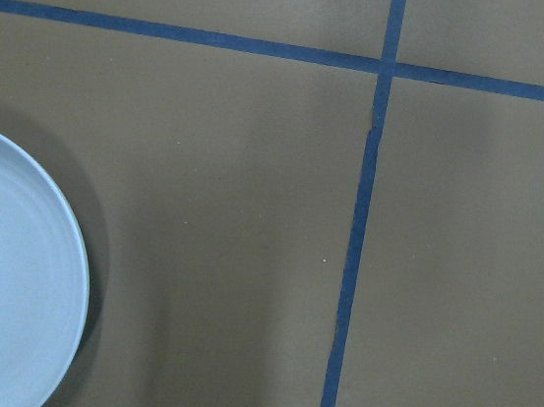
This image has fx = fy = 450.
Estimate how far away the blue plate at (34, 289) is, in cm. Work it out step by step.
Actual span ~ 15.5 cm
Edge pixels: (44, 170), (44, 403)
Span in pixels = 403 - 170 = 233 px
Depth = focal length * actual span / span in pixels = 450 * 15.5 / 233 = 29.9 cm
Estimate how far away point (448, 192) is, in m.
0.318
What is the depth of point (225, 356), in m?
0.322
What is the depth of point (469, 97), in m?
0.317
